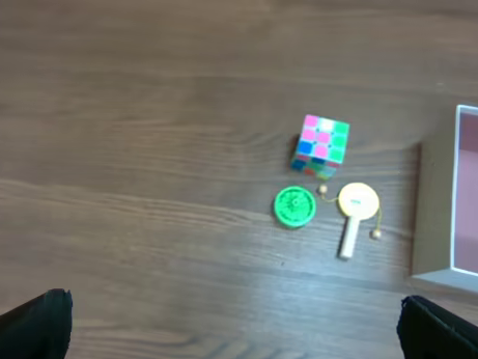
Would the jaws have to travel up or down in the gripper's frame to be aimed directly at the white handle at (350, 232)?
down
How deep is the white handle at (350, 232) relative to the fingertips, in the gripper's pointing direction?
0.283m
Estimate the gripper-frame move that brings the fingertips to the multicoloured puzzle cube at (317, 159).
0.097m to the right; 0.077m down; 0.316m forward
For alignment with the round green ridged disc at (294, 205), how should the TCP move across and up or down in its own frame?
0.071m to the right; 0.134m down
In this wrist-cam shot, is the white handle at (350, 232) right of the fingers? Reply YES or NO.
YES
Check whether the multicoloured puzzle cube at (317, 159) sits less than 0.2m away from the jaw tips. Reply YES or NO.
NO
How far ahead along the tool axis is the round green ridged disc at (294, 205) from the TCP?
0.301m
